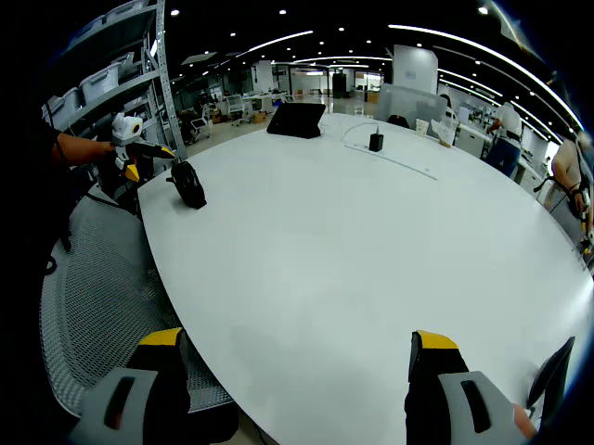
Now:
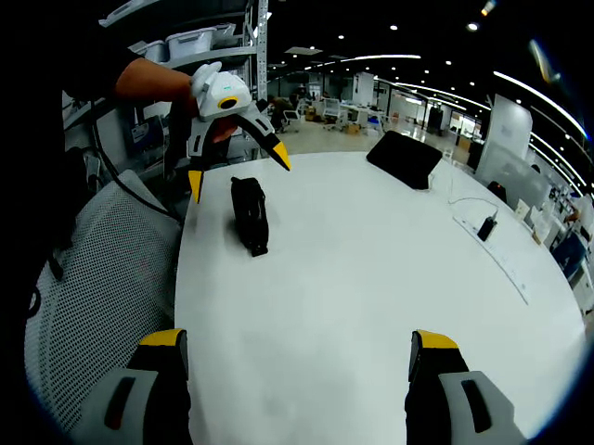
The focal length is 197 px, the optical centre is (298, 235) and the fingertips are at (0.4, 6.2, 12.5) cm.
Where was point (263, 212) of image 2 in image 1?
[196, 180]
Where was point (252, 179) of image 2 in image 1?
[184, 162]
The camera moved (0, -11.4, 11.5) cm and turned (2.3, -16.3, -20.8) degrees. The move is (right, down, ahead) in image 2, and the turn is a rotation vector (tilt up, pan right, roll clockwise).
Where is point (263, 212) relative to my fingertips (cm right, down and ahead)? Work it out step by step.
Same point in image 1: (196, 180)
Lens distortion: too large to triangulate
Depth by eye: about 27.1 cm
Right of the camera: about -5.0 cm
Down from the camera: about -3.2 cm
Offset = (right, down, depth) - fingertips = (-5.0, -3.2, 27.1) - (0.4, 6.2, 12.5) = (-5.4, -9.4, 14.6) cm
Between the fingers? no
